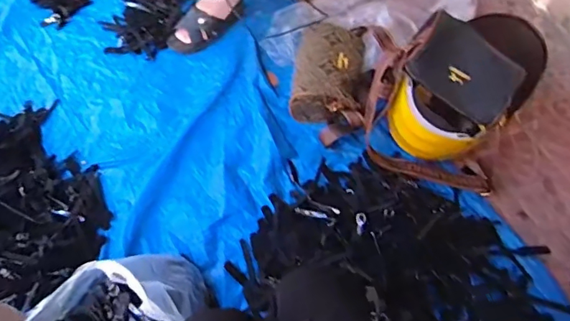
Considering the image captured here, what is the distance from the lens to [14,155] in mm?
1072

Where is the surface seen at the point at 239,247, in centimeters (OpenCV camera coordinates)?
(-9.5, 17.9, 100.7)

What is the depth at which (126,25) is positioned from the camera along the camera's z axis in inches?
50.90

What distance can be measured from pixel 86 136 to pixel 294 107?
1.665ft

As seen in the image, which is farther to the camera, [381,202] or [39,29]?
[39,29]

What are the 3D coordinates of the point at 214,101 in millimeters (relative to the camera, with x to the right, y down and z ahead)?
(-173, -144, 1194)

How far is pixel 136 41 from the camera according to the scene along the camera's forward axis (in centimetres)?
128.9

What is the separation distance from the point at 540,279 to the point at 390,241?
303mm

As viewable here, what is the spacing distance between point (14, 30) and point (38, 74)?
0.589 feet

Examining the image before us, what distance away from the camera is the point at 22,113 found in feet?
3.87

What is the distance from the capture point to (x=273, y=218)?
1020 millimetres

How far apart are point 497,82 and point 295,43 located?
495 mm

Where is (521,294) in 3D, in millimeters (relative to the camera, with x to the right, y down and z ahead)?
(460, 261, 948)

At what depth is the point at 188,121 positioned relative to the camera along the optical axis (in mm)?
1171

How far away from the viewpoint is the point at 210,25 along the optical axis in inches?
49.64

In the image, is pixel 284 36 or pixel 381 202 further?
pixel 284 36

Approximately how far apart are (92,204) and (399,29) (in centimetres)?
82.6

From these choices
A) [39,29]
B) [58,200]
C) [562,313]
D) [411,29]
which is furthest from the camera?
[39,29]

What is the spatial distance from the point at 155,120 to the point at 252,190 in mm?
308

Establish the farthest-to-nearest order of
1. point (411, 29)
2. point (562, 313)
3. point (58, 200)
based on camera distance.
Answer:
1. point (411, 29)
2. point (58, 200)
3. point (562, 313)

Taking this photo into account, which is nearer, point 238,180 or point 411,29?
point 238,180

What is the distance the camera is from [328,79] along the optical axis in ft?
3.53

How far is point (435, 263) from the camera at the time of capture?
973mm
